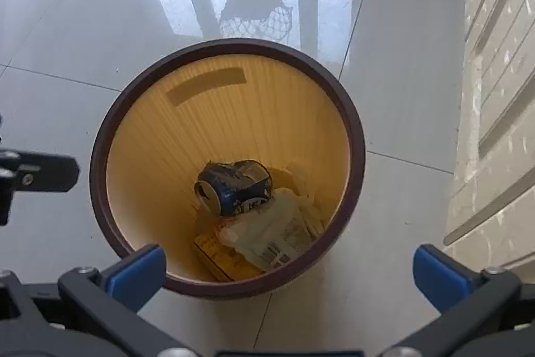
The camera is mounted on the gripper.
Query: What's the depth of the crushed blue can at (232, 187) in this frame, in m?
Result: Estimated at 0.502 metres.
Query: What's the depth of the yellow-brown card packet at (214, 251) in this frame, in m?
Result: Estimated at 0.507 metres.
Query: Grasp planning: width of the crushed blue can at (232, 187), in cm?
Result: 10.9 centimetres, roughly.
